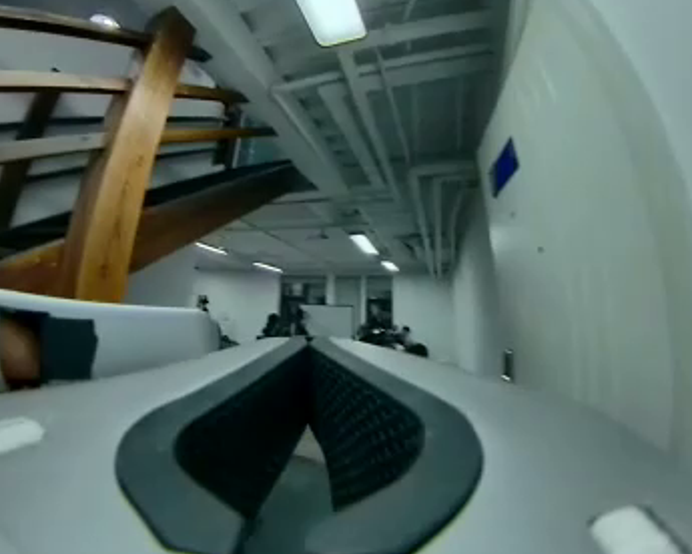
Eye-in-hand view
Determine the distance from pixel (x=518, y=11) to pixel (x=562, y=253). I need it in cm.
64.3
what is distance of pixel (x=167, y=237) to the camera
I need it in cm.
99.9
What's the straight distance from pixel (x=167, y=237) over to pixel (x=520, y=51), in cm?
130.4
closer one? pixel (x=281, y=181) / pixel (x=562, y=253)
pixel (x=562, y=253)
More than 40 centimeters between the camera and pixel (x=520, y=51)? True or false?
True
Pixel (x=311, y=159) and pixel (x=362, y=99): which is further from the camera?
pixel (x=311, y=159)
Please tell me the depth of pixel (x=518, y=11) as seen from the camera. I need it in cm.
55.5
